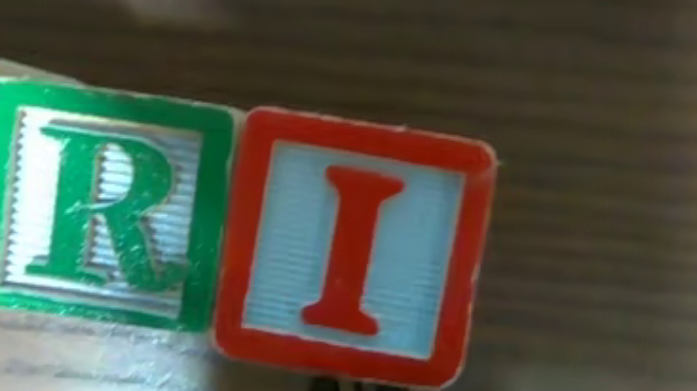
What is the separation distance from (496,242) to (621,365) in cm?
3.0

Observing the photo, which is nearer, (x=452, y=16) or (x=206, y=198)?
(x=206, y=198)

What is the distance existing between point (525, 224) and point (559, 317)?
17 mm

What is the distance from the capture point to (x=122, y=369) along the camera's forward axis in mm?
105

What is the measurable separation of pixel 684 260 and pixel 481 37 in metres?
0.050

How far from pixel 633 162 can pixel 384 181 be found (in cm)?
5.2

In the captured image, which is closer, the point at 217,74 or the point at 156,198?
the point at 156,198

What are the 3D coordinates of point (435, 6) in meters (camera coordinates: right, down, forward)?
(0.014, -0.031, 0.101)

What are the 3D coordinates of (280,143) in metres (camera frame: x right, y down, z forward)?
(-0.008, -0.006, 0.072)

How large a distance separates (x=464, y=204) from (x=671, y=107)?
0.052 metres

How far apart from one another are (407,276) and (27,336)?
71 mm

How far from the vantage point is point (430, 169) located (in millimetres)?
71

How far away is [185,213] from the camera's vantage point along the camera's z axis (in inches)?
2.85

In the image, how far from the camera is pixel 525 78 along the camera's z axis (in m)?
0.101

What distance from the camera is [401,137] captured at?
0.234 ft

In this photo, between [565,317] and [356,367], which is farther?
[565,317]

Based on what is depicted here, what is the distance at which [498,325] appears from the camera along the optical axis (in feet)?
0.339

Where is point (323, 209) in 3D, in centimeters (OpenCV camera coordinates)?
(-0.3, 0.2, 7.2)

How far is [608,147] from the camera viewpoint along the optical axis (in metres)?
0.102

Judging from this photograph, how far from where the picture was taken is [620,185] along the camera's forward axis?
102 millimetres

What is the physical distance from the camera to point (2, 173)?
73 millimetres
